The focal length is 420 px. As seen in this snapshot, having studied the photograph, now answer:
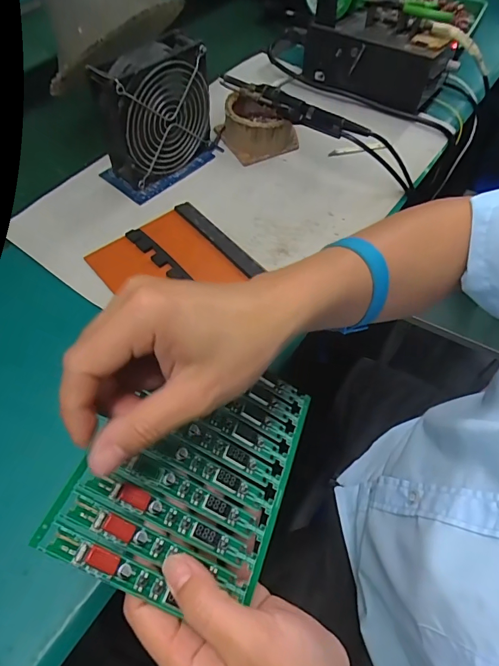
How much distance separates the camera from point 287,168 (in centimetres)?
51.6

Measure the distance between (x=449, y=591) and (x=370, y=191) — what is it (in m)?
0.400

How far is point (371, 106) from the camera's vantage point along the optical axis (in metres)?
0.574

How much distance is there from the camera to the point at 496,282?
0.323m

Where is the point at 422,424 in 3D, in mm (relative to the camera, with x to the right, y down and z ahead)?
(161, 85, 392)

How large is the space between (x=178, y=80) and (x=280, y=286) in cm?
29.8

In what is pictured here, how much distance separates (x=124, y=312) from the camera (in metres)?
0.199

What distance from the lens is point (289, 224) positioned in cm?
46.4

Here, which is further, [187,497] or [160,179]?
[160,179]

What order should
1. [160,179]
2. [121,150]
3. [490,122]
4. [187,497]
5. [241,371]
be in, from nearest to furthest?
[241,371], [187,497], [121,150], [160,179], [490,122]

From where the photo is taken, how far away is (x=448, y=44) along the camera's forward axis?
1.778 feet

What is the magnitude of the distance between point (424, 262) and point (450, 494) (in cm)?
18.0

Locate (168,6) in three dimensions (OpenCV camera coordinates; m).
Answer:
(-0.079, -0.318, 0.411)

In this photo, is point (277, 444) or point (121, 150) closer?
point (277, 444)

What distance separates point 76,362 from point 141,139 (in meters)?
0.322

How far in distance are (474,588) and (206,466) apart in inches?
6.73

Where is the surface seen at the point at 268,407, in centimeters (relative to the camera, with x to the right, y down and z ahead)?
(1.4, 5.4, 30.6)

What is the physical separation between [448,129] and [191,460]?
0.563m

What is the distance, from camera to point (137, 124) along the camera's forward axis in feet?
1.382

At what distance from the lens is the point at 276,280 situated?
0.847ft

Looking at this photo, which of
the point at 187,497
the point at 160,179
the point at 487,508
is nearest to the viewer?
the point at 187,497

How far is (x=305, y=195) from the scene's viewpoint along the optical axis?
19.35 inches

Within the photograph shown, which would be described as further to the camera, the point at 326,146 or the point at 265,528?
the point at 326,146
